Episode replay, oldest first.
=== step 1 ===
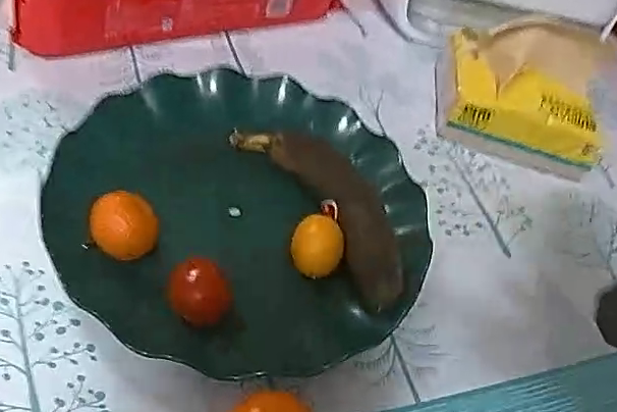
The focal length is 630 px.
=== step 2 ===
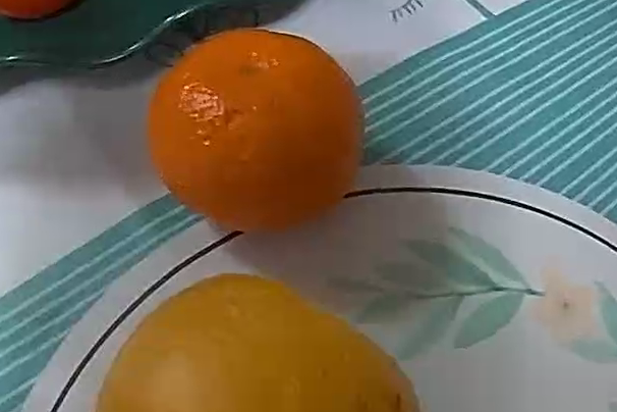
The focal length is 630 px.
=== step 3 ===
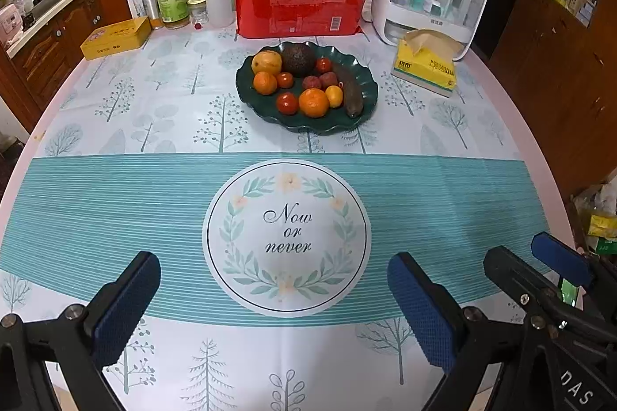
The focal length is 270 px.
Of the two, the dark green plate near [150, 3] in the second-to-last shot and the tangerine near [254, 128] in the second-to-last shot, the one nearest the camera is the tangerine.
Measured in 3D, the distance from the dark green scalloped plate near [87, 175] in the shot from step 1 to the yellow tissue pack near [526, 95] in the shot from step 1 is 33.2 centimetres.
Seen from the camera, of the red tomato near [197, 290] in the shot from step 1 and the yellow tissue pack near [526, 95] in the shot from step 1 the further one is the yellow tissue pack.
